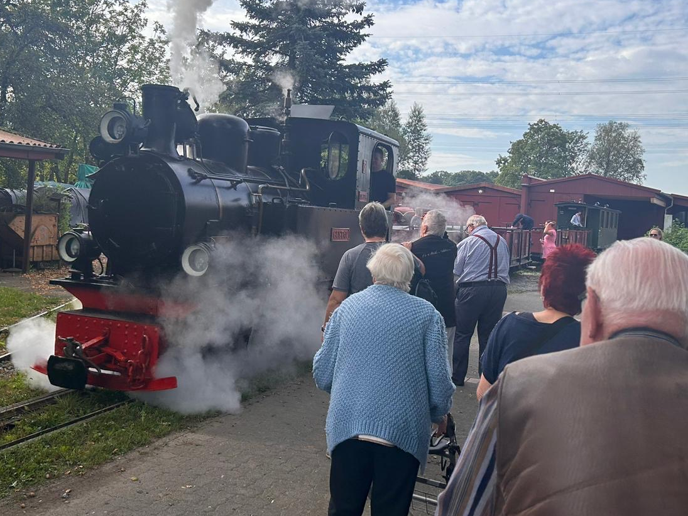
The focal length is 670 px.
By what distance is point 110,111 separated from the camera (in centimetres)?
606

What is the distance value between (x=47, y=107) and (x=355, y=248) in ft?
62.6

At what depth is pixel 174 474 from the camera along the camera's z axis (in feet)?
14.6

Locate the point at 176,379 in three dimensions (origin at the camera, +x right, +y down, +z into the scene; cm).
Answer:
(-140, 101, 567)

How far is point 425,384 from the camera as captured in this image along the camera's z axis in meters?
2.87

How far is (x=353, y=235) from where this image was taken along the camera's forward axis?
8483mm

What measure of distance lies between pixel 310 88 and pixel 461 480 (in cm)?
2128

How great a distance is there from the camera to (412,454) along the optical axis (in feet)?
9.18

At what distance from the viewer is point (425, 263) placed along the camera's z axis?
5.75 meters

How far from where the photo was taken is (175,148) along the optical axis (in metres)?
6.14

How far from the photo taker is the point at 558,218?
81.9ft

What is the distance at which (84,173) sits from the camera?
70.6ft

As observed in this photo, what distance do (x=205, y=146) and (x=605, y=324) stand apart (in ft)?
19.8

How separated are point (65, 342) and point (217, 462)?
6.46ft

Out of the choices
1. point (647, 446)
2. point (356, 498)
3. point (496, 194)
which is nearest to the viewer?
point (647, 446)

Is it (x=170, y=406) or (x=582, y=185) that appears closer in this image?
(x=170, y=406)

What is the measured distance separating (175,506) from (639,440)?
3.35m

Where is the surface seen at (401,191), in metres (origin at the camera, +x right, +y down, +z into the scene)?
(1.83, -2.15, 21.47)

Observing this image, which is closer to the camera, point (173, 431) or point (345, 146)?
point (173, 431)

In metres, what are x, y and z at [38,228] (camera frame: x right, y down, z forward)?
(-6.72, -0.66, 14.68)

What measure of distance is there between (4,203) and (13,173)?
6388mm

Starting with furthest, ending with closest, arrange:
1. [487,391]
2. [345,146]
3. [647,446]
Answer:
[345,146]
[487,391]
[647,446]

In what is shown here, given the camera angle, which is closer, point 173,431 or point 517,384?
point 517,384
